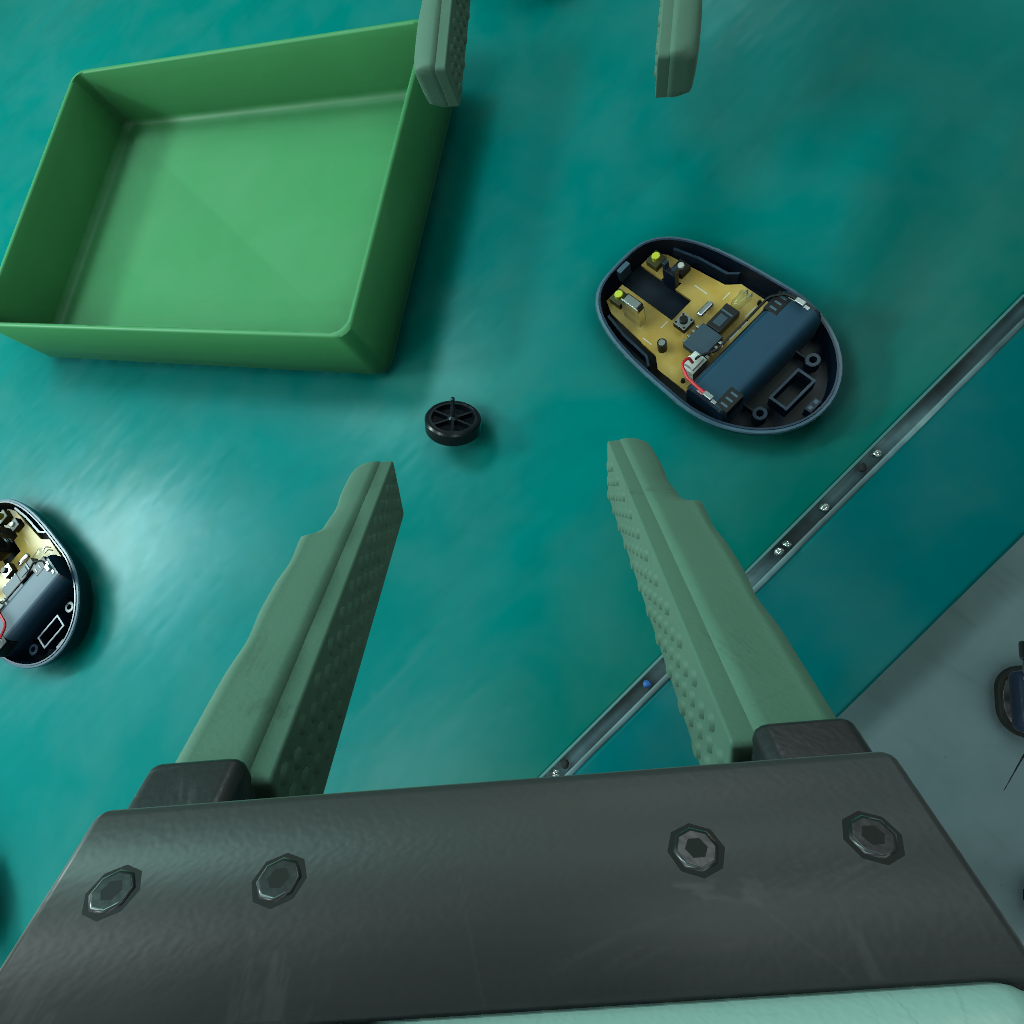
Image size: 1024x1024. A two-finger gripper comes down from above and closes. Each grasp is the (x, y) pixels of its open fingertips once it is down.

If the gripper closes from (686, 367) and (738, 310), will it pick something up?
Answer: No

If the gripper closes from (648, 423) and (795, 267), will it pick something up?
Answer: Yes

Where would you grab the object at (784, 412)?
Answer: [[639, 415], [786, 262]]

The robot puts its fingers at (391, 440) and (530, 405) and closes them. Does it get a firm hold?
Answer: Yes

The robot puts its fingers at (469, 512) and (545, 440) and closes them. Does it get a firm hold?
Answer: No

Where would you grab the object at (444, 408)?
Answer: [[423, 464], [493, 392]]

